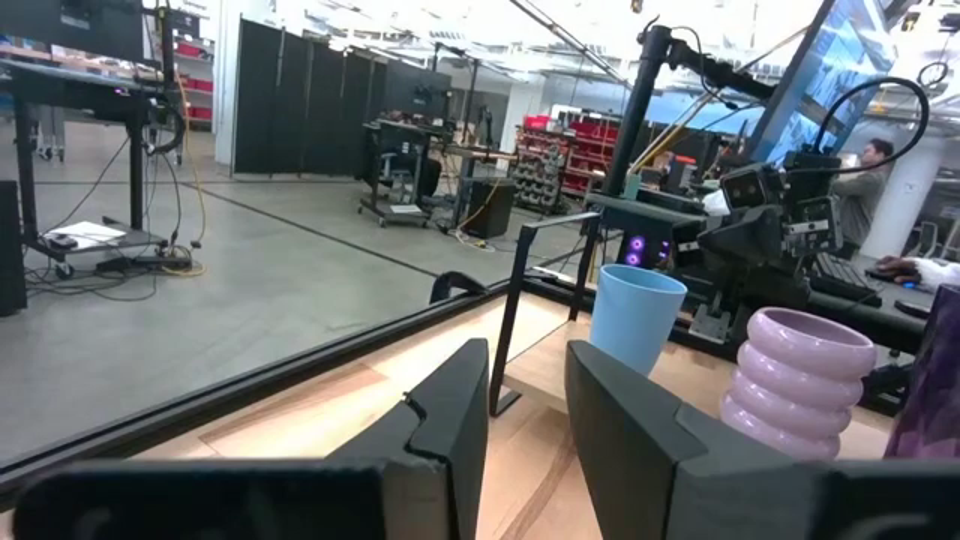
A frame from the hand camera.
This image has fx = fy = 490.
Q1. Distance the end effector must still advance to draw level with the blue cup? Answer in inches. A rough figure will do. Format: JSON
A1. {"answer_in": 11}

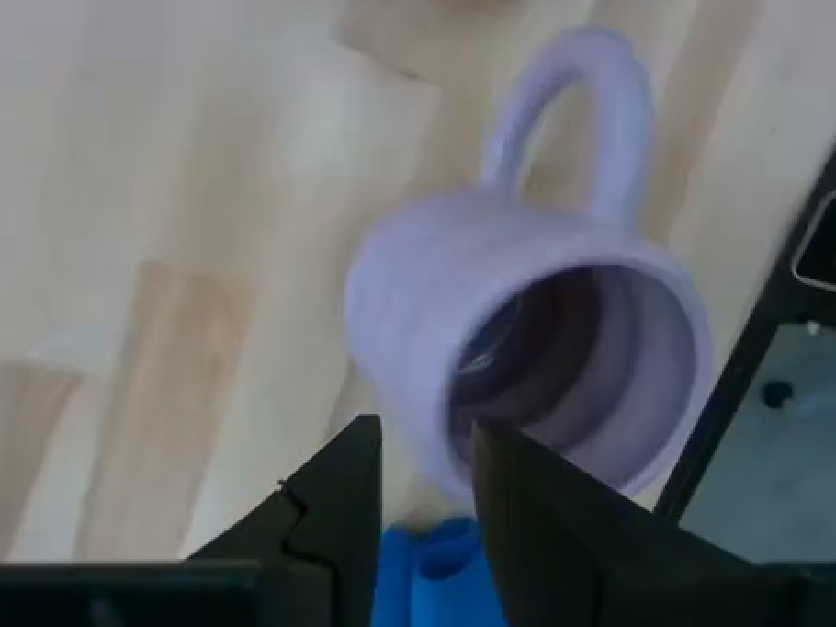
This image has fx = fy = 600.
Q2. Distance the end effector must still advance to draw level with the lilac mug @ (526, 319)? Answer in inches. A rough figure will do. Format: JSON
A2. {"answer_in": 5}

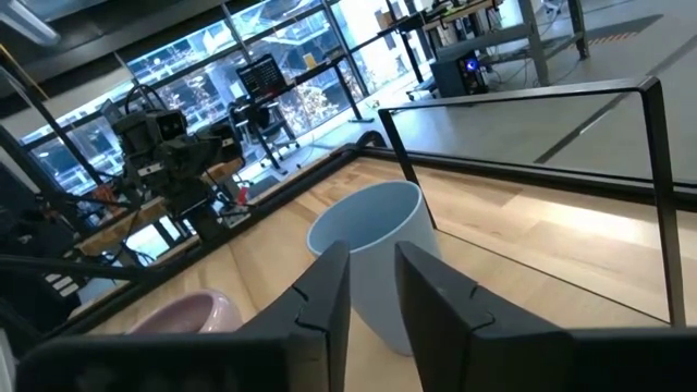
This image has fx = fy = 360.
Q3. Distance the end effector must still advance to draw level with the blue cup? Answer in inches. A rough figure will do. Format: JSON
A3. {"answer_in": 6}

